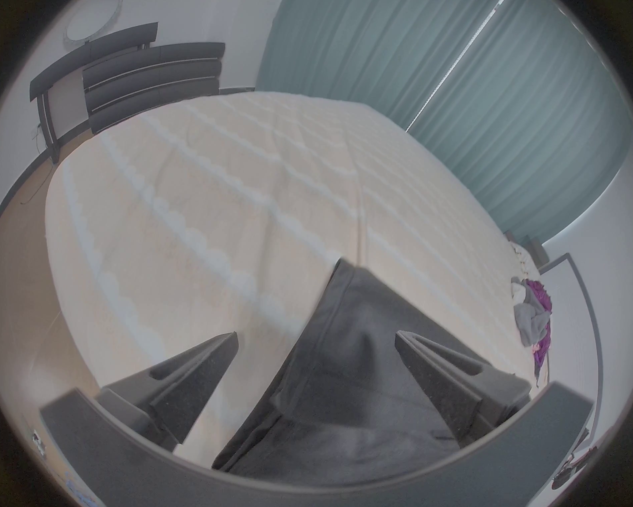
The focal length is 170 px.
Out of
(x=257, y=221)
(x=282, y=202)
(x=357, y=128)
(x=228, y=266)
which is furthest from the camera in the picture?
(x=357, y=128)

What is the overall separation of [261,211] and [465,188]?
47.65 inches

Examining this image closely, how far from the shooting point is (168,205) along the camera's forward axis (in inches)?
5.09

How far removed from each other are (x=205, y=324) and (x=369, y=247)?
0.596 ft

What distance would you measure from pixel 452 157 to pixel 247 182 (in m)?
1.612

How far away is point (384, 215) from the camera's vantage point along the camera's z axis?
0.810 ft

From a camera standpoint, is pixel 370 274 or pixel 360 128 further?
pixel 360 128

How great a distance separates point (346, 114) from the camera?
0.512 metres

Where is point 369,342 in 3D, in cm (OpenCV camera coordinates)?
(4.6, 7.7, 13.6)

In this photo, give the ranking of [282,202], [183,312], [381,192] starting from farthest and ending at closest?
[381,192], [282,202], [183,312]

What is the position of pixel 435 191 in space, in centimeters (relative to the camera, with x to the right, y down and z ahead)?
(36.0, -18.9, 43.9)

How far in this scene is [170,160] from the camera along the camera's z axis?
153mm

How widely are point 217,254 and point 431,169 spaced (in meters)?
0.785

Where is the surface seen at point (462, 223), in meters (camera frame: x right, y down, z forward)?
(0.435, -0.091, 0.415)

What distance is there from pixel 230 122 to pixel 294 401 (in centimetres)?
38.1

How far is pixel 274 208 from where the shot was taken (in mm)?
173

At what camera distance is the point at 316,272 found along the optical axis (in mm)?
158

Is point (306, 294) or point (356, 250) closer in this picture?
point (306, 294)

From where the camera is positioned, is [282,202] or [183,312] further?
[282,202]

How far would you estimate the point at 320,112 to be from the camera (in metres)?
0.414

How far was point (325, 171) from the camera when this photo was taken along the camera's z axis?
0.813 ft

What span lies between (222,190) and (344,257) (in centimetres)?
14.7

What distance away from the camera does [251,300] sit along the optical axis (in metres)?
0.123
